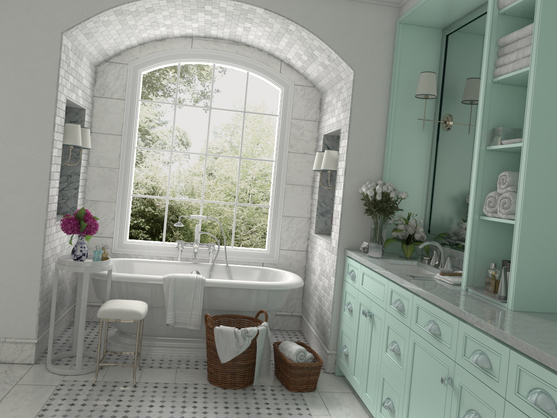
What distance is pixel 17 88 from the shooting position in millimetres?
3926

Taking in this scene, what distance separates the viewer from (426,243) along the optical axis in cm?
367

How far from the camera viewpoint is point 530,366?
1.88m

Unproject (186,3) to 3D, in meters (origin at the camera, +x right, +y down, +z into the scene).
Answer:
(-0.81, -1.64, 4.28)

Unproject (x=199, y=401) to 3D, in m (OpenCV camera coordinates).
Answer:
(-0.59, 1.59, 3.61)

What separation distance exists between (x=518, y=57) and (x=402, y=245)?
1.81 metres

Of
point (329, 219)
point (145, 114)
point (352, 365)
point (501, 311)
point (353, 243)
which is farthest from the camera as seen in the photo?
point (145, 114)

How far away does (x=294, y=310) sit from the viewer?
5553 mm

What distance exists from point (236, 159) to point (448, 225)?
695 cm

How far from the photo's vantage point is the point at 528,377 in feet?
6.18

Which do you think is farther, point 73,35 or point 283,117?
point 283,117

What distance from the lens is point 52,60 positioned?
13.0 ft

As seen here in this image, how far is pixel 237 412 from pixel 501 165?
247 centimetres

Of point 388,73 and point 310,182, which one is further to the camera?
point 310,182

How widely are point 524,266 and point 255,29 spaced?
134 inches

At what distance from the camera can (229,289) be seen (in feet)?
14.4

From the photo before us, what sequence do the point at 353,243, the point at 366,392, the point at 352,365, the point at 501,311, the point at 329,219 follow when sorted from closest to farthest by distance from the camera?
the point at 501,311, the point at 366,392, the point at 352,365, the point at 353,243, the point at 329,219

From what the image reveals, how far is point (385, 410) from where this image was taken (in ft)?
10.5

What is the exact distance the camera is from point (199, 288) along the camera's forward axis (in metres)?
4.25

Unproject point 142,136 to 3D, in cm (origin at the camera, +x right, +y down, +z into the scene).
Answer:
(-288, -109, 1019)

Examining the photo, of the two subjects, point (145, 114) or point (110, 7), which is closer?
point (110, 7)

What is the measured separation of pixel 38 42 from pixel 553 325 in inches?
161

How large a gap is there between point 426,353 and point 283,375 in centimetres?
165
